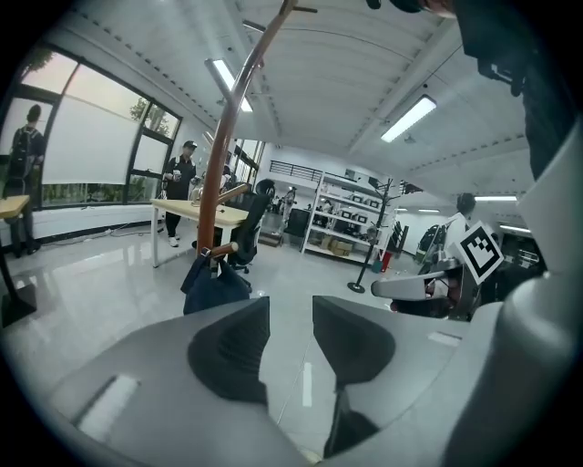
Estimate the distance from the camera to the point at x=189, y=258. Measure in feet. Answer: Roughly 5 ft.
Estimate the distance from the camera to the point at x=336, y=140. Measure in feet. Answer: Roughly 10 ft.
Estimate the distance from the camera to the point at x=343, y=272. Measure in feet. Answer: Roughly 8 ft.
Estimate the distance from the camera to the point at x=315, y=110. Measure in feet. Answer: Roughly 7 ft.
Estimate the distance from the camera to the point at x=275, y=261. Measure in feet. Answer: Roughly 8 ft.
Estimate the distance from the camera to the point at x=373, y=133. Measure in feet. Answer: Roughly 7 ft.
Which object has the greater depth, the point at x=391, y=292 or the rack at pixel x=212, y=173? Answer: The rack at pixel x=212, y=173 is the farther one.
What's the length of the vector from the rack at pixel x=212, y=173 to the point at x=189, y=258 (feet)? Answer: About 6 ft apart.
